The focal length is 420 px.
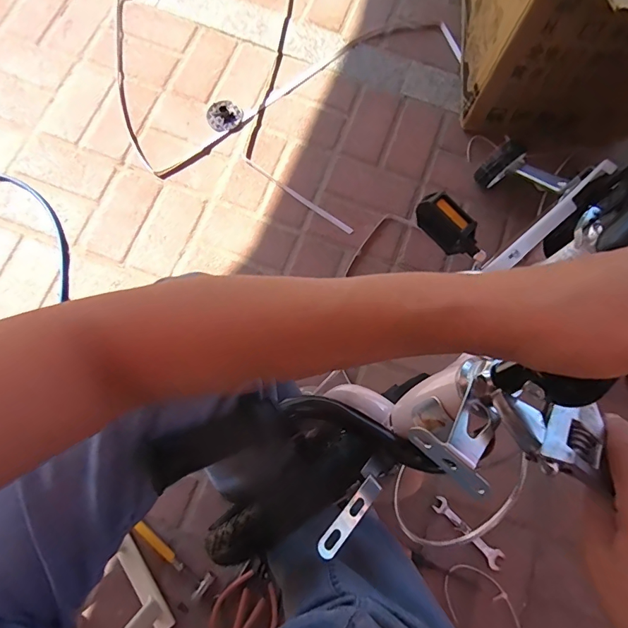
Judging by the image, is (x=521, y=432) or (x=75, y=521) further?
(x=75, y=521)

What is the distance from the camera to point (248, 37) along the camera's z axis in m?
0.943

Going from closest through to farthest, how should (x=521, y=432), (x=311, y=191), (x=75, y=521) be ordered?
(x=521, y=432), (x=75, y=521), (x=311, y=191)

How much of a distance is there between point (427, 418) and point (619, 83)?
2.666 ft

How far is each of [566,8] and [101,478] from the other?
849 millimetres

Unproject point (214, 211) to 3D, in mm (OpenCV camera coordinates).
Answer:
(-202, -209, 858)

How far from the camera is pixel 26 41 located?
2.995ft

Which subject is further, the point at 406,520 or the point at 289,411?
the point at 406,520

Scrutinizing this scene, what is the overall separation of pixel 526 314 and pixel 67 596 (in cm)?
41.5

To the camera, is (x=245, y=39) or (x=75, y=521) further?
(x=245, y=39)

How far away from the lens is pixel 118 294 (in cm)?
24.2

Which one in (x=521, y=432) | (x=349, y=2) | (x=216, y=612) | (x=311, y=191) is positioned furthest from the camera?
(x=349, y=2)

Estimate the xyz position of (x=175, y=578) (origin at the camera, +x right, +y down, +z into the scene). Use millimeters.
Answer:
(-232, 443, 704)

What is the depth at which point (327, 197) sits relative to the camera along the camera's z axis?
87.2cm

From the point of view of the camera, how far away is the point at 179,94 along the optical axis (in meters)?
0.910

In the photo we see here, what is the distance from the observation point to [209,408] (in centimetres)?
34.7

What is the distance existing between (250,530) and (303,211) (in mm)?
615

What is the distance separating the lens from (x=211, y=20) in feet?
3.076

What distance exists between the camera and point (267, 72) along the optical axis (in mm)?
930

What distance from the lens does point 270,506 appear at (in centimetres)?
43.9

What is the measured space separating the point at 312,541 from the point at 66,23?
3.726 ft

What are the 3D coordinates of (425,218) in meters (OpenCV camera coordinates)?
(0.151, -0.129, 0.569)

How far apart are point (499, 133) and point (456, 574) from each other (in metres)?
0.864
